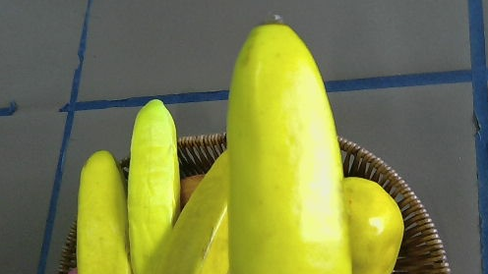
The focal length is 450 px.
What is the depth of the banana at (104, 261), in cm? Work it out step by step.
True size ≈ 3.4 cm
Edges: (78, 265), (128, 259)
Apparent size = √((128 − 78)² + (265 − 259)²) = 50 px
Distance from the camera = focal length × true size / apparent size = 450 × 3.4 / 50 = 30.6 cm
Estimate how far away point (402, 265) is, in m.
0.31
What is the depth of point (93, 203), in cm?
33.3
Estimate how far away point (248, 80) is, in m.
0.16
